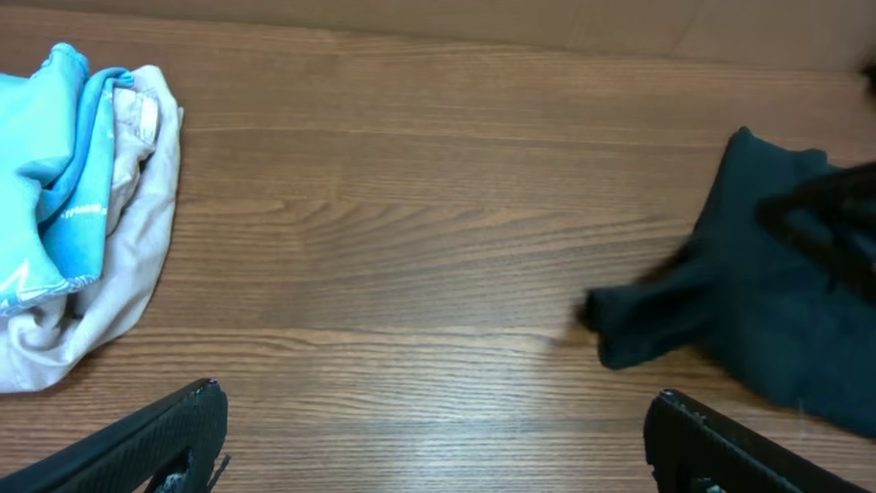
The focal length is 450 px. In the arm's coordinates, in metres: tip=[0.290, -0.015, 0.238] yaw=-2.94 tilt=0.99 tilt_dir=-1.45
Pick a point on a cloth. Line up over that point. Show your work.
Cloth: pixel (746, 300)
Going straight down, the gripper lands at: (392, 476)
Error right in the image ~ 0.320 m
Error up in the image ~ 0.150 m
Image right, in the arm's axes = (cos(yaw), sin(yaw)) = (cos(-2.94), sin(-2.94)) = (-0.980, -0.200)
Image up, in the arm's axes = (-sin(yaw), cos(yaw)) = (0.200, -0.980)
Move = error right * image right + error up * image up = 0.320 * (-0.980, -0.200) + 0.150 * (0.200, -0.980) = (-0.284, -0.211) m
Goal = tip + move = (0.290, -0.015) + (-0.284, -0.211) = (0.006, -0.226) m
Length of the move = sqrt((-0.284)**2 + (-0.211)**2) = 0.354 m
Lined up before moving (within 0.02 m)? 0.354 >= 0.02, so no
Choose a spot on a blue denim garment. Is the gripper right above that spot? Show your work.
Blue denim garment: pixel (56, 104)
Going straight down, the gripper lands at: (392, 476)
Error right in the image ~ -0.264 m
Error up in the image ~ 0.234 m
Image right, in the arm's axes = (cos(yaw), sin(yaw)) = (cos(-2.94), sin(-2.94)) = (-0.980, -0.200)
Image up, in the arm's axes = (-sin(yaw), cos(yaw)) = (0.200, -0.980)
Move = error right * image right + error up * image up = -0.264 * (-0.980, -0.200) + 0.234 * (0.200, -0.980) = (0.306, -0.177) m
Goal = tip + move = (0.290, -0.015) + (0.306, -0.177) = (0.596, -0.192) m
Length of the move = sqrt(0.306**2 + (-0.177)**2) = 0.354 m
Lined up (within 0.02 m)? 0.354 >= 0.02, so no
